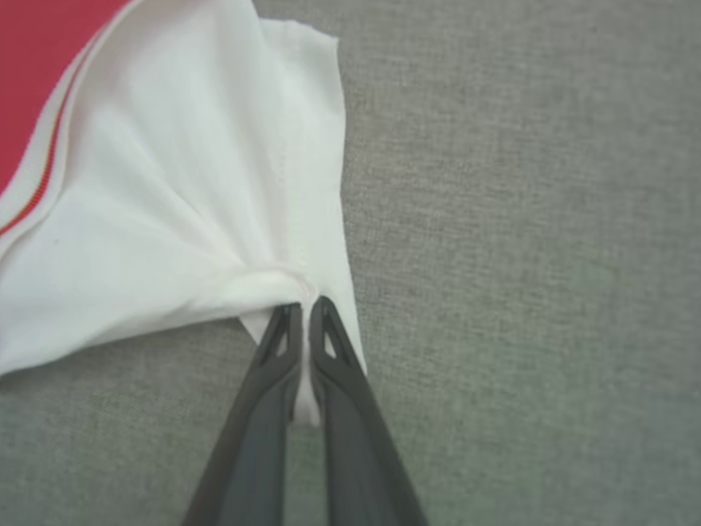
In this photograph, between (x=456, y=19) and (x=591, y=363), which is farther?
(x=456, y=19)

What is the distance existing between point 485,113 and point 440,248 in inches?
1.81

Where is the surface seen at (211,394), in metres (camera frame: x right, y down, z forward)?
(-0.038, 0.036, 0.102)

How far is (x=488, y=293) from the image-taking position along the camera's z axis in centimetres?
11.4

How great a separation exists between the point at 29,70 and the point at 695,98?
0.701 ft

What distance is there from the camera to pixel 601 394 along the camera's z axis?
11.0cm

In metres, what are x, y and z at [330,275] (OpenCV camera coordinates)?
(-0.006, 0.004, 0.107)

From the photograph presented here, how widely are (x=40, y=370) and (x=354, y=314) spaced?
0.306 feet

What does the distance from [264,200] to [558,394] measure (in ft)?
0.30

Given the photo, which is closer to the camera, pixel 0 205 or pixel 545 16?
pixel 0 205

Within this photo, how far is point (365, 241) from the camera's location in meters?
0.11

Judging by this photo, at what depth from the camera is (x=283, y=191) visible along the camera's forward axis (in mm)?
107

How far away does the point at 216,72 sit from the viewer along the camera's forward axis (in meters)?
0.11

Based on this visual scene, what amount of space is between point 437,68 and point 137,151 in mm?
97

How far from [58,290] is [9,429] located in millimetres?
46

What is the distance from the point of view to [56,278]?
0.09m

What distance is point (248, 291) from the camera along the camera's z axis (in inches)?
3.76

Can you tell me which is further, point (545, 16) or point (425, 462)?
point (545, 16)

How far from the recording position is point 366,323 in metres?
0.11

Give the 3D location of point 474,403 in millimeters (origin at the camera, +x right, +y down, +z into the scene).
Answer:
(32, 37, 107)

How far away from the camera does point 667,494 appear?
0.11 m
